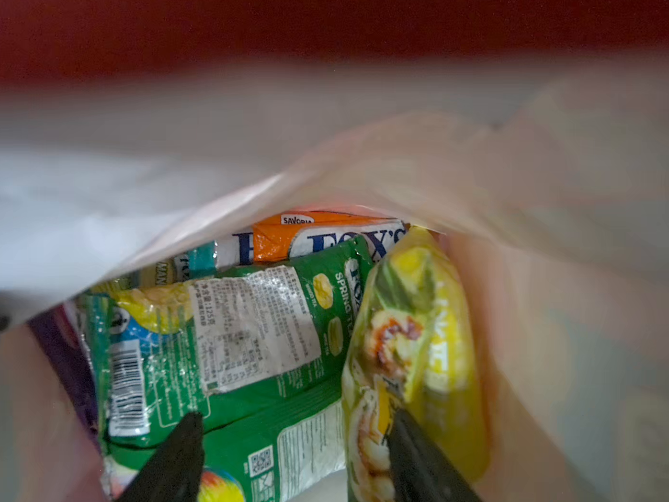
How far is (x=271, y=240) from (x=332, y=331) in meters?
0.051

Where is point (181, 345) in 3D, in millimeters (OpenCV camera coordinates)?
(-63, 36, 127)

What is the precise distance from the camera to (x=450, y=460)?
123 millimetres

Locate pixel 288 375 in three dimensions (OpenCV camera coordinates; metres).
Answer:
(-0.021, 0.051, 0.141)

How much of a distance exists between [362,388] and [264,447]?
5.0 cm

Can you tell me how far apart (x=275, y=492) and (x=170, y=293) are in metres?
0.092

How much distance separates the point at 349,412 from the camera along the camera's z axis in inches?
5.01

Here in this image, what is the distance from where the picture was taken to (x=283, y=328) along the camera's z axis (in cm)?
14.5

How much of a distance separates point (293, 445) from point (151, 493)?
89 millimetres

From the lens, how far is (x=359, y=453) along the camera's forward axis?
120 mm

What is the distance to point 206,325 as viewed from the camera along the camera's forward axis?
0.435 ft

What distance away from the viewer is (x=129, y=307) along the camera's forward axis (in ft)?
0.405

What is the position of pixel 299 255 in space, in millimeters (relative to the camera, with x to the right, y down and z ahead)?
(-19, 2, 162)

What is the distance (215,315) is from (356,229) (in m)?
0.083

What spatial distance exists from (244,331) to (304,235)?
0.054 meters

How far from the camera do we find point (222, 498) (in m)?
0.126

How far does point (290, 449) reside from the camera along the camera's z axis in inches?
5.55

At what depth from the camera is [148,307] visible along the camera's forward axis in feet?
0.412

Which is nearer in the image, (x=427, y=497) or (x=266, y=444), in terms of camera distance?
(x=427, y=497)
